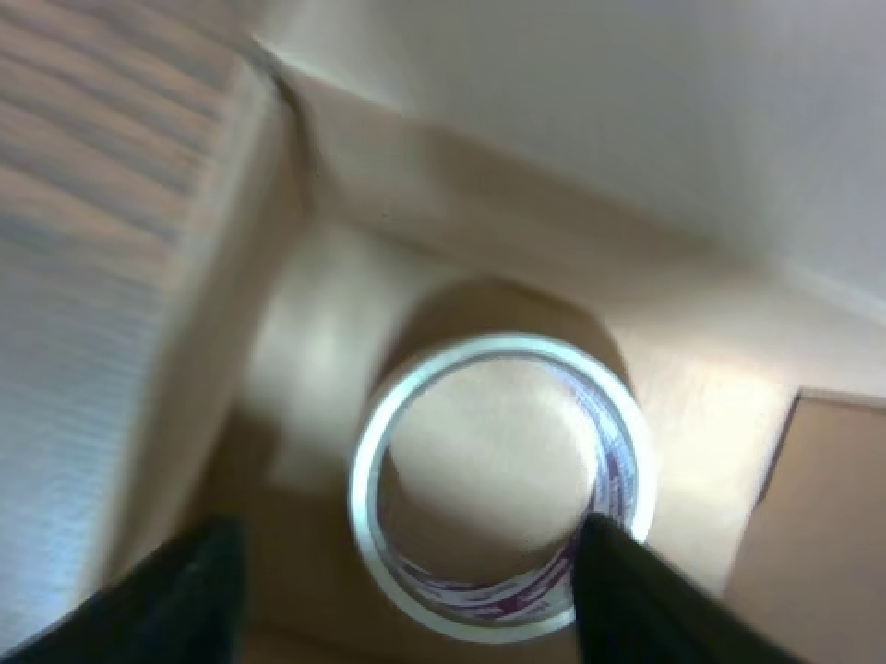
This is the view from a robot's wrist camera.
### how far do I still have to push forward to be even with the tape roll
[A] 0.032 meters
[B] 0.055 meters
B

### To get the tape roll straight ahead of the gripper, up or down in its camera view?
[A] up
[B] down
B

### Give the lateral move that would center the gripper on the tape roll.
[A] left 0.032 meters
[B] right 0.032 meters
B

